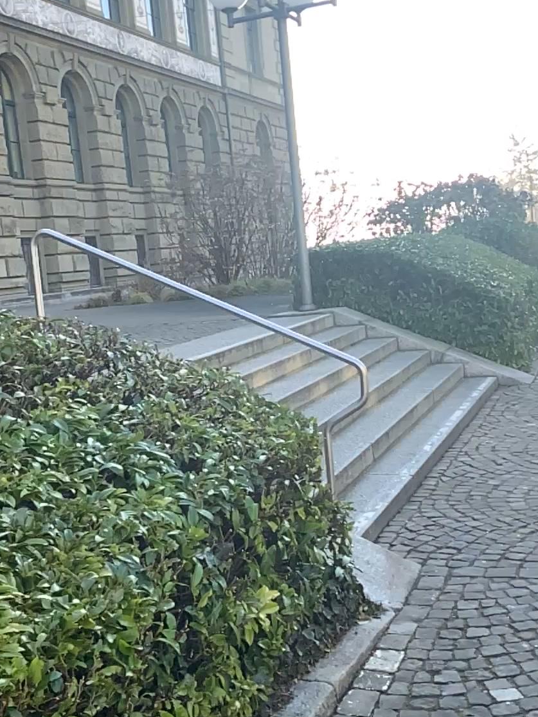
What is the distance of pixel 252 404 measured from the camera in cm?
427

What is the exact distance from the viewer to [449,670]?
3.80 metres

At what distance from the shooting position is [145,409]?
3.78m

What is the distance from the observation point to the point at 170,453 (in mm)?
3553

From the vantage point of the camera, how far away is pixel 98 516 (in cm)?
289

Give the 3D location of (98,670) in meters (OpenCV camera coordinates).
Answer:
(-0.41, 0.74, 2.43)

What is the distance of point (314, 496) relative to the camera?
4.23 m

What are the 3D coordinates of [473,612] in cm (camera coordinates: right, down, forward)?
(86, 107, 435)

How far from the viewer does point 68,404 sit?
351cm

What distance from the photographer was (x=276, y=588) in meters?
3.55

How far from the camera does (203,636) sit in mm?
3013
